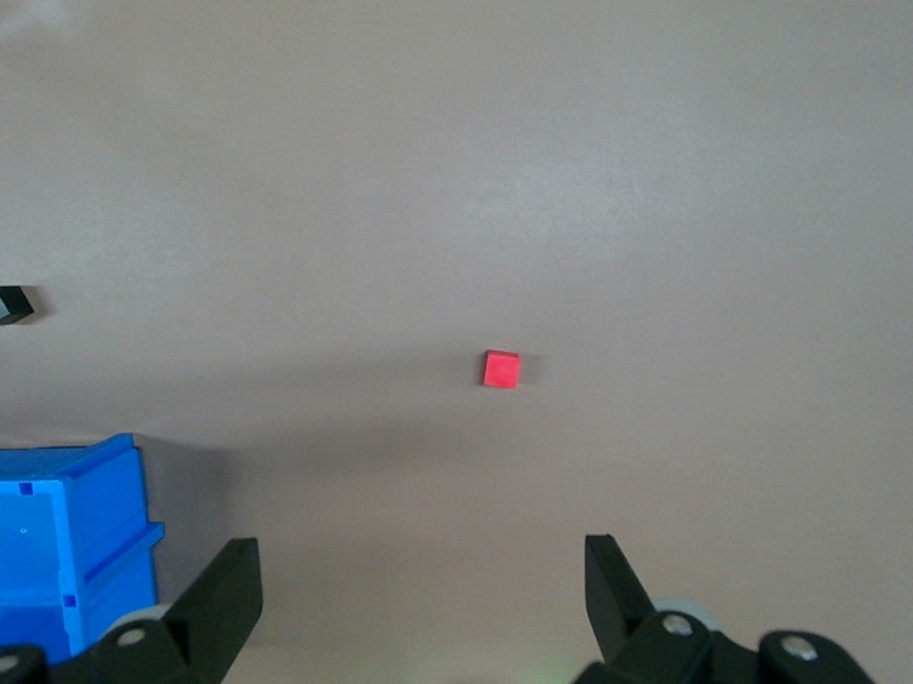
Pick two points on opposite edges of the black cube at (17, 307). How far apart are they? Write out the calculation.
Physical span ~ 4.3 cm
Edges: (17, 285), (17, 321)
Span in the image = 321 - 285 = 36 px
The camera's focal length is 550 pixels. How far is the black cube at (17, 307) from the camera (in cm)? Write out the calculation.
Distance from the camera = focal length * physical span / span in the image = 550 * 4.3 / 36 = 65.7 cm
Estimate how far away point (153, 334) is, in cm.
65.5
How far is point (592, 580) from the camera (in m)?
0.15
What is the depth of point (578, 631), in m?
0.69
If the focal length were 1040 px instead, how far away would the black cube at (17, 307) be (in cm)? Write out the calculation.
Distance from the camera = focal length * physical span / span in the image = 1040 * 4.3 / 36 = 124.2 cm
